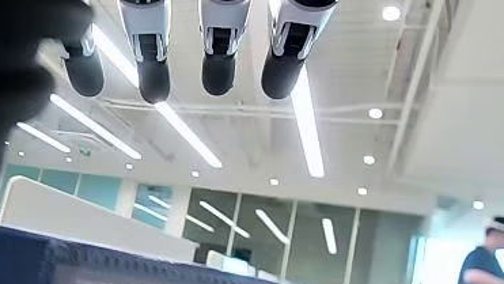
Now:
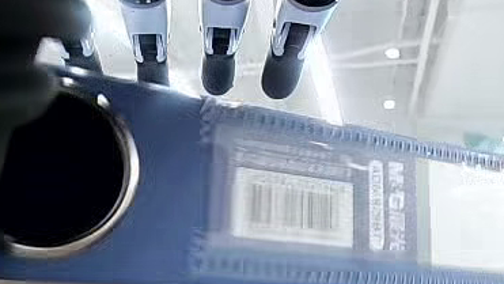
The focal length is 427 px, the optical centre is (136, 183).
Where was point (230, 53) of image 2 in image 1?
on the gripper
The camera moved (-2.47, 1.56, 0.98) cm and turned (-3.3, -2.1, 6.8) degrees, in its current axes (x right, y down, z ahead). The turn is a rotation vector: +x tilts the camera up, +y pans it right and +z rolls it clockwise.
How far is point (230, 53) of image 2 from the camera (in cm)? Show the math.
In image 1: it moves with the camera, so can't triangulate
Depth ≈ 15.8 cm
